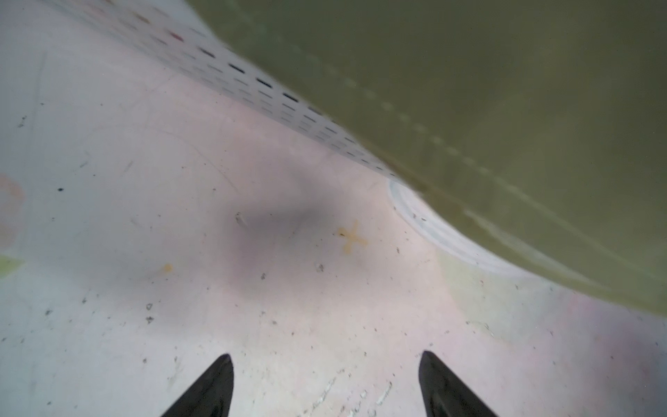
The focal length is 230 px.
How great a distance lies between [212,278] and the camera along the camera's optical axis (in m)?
0.14

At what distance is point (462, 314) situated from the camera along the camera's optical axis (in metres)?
0.20

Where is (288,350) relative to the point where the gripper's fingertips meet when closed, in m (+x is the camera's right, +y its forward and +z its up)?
(-0.023, 0.057, -0.024)

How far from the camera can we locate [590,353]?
25.6 centimetres

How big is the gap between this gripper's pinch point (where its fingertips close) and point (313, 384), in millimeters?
78

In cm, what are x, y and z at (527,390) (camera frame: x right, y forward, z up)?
(19.1, 22.0, -14.5)

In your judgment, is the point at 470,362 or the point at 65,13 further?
the point at 470,362

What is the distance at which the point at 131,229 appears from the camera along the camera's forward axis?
0.419ft

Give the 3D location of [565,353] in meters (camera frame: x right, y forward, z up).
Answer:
(0.250, 0.242, -0.124)

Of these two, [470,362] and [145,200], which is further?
[470,362]

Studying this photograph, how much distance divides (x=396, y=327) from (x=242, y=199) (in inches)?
5.53

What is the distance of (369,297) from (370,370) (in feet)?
0.16

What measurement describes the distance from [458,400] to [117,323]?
0.16 m

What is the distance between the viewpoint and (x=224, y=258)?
0.14m

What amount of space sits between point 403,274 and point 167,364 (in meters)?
0.16

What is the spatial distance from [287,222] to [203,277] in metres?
0.06

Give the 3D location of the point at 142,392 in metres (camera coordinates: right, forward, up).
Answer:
(-0.098, 0.125, -0.084)

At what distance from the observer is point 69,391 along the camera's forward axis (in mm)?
116

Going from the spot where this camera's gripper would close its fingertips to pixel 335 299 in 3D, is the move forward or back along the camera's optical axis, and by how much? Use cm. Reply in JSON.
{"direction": "forward", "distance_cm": 6.9}

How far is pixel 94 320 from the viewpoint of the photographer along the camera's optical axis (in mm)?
120

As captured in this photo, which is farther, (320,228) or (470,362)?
(470,362)

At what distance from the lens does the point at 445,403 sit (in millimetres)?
71

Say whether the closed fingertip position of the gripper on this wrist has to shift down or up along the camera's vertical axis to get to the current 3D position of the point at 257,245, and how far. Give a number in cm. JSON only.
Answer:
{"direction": "up", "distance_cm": 3.9}

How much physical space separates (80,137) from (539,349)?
390mm

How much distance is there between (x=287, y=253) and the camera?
0.15 meters
